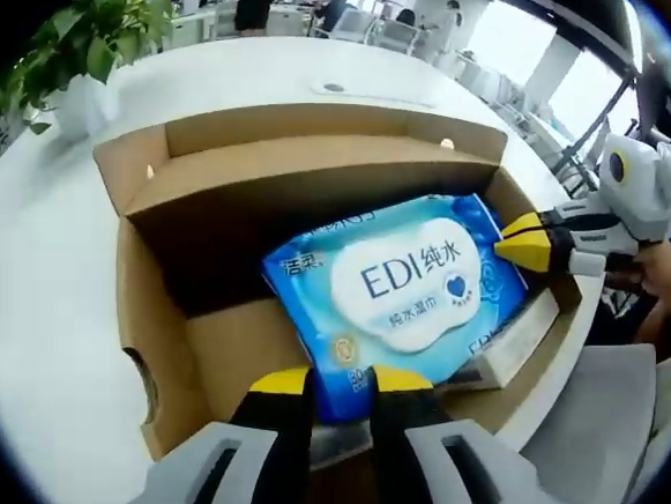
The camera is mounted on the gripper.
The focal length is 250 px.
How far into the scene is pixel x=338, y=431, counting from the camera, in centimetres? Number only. 10.8
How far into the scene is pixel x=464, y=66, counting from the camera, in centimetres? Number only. 298.9
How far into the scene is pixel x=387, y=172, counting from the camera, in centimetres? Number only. 14.3
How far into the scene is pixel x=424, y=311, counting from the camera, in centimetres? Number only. 13.3
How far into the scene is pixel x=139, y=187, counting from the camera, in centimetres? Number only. 10.9
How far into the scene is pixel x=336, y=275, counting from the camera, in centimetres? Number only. 13.4
